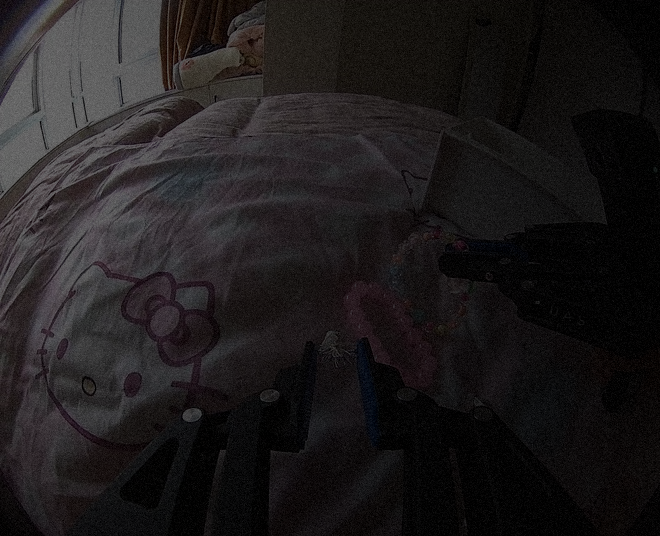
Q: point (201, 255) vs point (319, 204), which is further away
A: Point (319, 204).
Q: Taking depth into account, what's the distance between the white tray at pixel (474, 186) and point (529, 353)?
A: About 0.16 m.
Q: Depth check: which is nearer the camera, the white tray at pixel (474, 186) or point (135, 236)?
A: Point (135, 236).
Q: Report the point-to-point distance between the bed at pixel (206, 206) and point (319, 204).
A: About 0.11 m.
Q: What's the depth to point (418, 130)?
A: About 0.46 m.
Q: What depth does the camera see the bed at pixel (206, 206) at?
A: About 0.21 m.
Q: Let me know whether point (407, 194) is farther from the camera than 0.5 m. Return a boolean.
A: False
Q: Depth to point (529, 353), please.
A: About 0.16 m.
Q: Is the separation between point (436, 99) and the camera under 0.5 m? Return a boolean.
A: False
